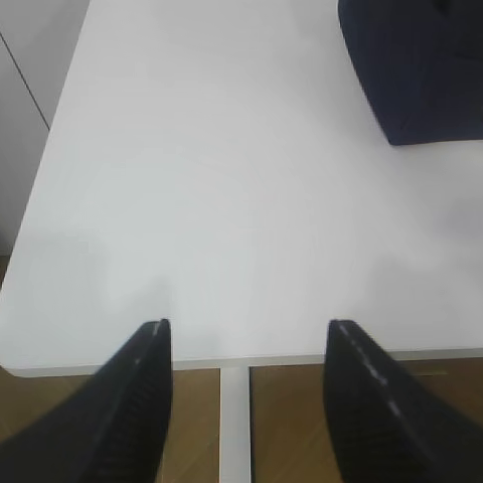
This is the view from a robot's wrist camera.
### Please state the horizontal and vertical adjustment that aligns the gripper's axis with the bag near x=451, y=69.
right by 5.3 inches; up by 2.1 inches

### How far in front of the end effector tip, along its axis, is the bag near x=451, y=69?
approx. 9.5 inches

